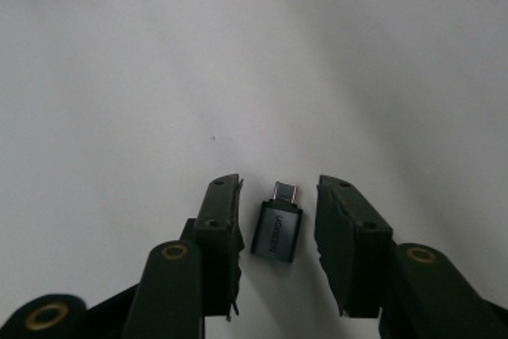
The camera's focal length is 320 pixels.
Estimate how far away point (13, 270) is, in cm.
11.8
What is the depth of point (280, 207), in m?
0.101
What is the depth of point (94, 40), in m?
0.142
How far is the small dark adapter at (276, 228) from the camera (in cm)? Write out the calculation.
Physical size ≈ 2.5 cm
Opposite edges: (271, 258), (286, 185)
Apparent size = √((286 - 271)² + (258 - 185)²) = 75 px
Distance = focal length · physical size / apparent size = 320 · 2.5 / 75 = 10.7 cm
